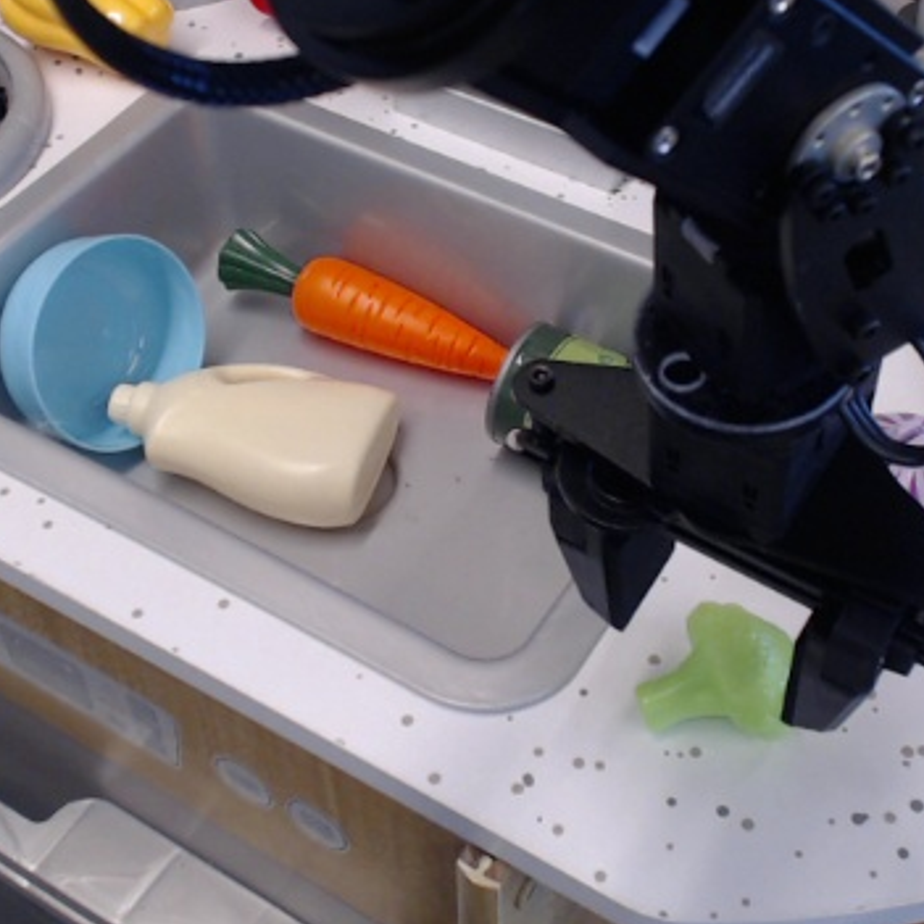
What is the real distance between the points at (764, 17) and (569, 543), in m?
0.176
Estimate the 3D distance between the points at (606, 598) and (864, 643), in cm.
6.9
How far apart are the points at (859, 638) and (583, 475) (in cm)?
6.5
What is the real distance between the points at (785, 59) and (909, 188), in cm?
4.1
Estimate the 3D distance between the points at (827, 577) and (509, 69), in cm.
16.8
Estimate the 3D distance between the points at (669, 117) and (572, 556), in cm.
17.1
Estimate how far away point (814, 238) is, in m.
0.224
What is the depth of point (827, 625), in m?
0.312
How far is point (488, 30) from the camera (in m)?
0.157
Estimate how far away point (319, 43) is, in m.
0.172
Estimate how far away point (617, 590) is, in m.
0.362
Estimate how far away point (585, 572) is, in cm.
35.2
